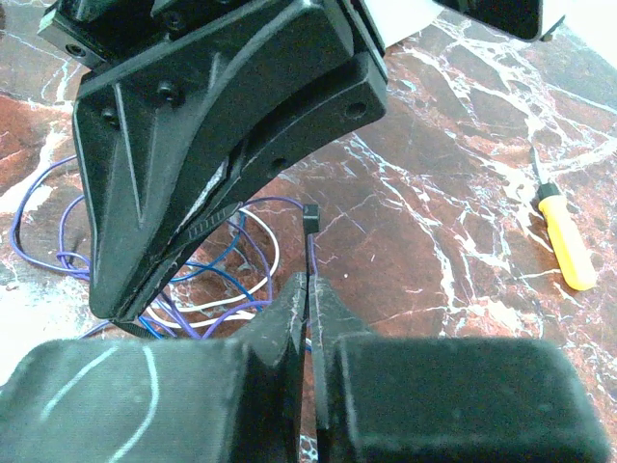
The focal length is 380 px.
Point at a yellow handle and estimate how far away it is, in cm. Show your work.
Position in the image: (571, 251)
Edges: (549, 197), (585, 290)
Apparent size = sqrt((585 - 549)^2 + (290 - 197)^2) = 100 px
Actual size: about 7.4 cm
Depth = focal length * actual size / apparent size = 380 * 7.4 / 100 = 28.1 cm
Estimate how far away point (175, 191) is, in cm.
11.4
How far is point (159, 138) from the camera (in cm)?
12.8
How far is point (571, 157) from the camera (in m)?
0.35
